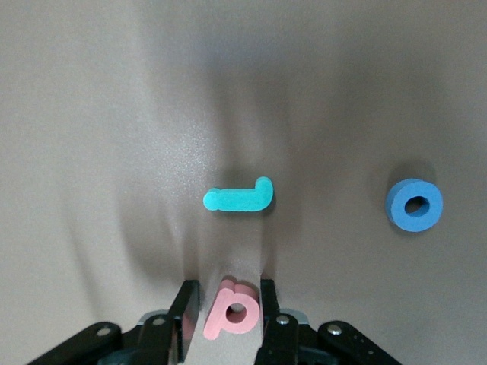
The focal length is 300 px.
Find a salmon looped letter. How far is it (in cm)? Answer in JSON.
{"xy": [232, 312], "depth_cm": 16.0}
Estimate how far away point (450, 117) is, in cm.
13.7
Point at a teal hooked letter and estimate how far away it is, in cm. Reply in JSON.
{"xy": [240, 198], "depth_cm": 14.0}
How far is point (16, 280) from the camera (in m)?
0.16
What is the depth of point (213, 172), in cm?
14.6
